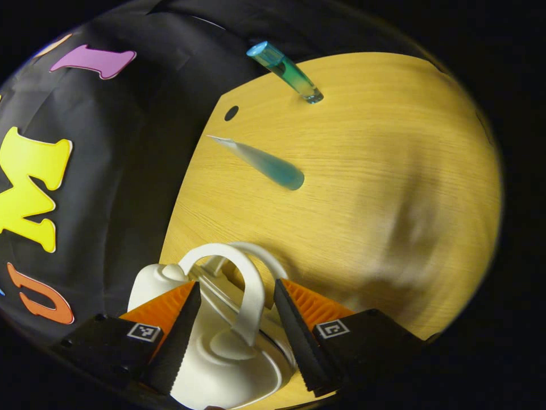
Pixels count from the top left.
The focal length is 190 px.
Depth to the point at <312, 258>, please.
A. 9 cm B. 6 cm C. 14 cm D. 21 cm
D. 21 cm
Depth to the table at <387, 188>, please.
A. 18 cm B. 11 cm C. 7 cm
A. 18 cm
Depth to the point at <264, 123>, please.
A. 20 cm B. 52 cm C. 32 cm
C. 32 cm
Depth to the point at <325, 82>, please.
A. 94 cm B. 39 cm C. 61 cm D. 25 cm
D. 25 cm
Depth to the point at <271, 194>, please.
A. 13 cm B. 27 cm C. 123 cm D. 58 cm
B. 27 cm
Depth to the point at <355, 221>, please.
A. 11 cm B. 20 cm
B. 20 cm
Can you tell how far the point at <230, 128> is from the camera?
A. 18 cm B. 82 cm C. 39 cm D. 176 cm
C. 39 cm
